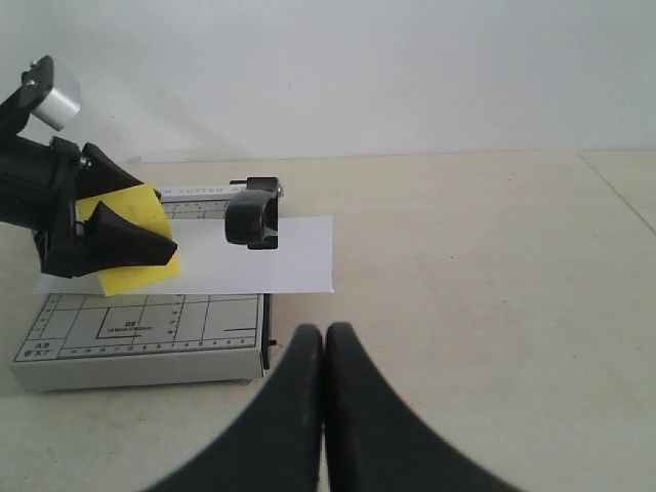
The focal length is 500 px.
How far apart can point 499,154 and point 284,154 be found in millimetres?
288

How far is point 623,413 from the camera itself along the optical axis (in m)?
0.359

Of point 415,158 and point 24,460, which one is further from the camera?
point 415,158

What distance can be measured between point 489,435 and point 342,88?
42.4 centimetres

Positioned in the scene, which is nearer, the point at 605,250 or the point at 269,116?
the point at 605,250

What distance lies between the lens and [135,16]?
1.854 ft

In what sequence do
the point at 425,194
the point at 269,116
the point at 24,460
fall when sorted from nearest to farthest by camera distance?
the point at 24,460 < the point at 425,194 < the point at 269,116

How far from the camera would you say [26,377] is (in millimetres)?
371

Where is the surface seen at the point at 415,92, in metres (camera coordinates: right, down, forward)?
(0.111, -0.163, 0.626)

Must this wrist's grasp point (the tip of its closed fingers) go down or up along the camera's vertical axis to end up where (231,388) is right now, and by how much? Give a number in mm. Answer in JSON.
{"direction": "down", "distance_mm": 93}

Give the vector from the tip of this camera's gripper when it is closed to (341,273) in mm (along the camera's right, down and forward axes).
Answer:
(16, 15, 369)

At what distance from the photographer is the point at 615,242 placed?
0.518 m

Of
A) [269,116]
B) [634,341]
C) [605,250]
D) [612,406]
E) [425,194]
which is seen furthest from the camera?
[269,116]

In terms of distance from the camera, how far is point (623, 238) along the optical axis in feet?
1.718

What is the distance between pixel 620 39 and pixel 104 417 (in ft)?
2.135

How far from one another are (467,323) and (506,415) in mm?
88

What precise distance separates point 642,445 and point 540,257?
198 mm

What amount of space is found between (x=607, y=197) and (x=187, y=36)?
1.692ft

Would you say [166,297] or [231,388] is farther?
[166,297]

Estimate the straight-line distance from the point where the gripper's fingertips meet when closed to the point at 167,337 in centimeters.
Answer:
28.9

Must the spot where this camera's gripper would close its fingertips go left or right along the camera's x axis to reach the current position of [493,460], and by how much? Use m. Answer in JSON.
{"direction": "right", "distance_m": 0.110}

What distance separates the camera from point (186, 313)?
0.399 metres

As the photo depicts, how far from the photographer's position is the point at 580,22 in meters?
0.576

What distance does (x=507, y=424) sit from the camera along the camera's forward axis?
0.355 m

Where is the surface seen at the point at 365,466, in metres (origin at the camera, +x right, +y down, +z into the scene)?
(0.005, 0.031, 0.064)

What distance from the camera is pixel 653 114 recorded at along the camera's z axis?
649 mm

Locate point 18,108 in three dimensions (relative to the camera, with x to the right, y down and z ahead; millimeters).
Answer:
(-192, -73, 319)
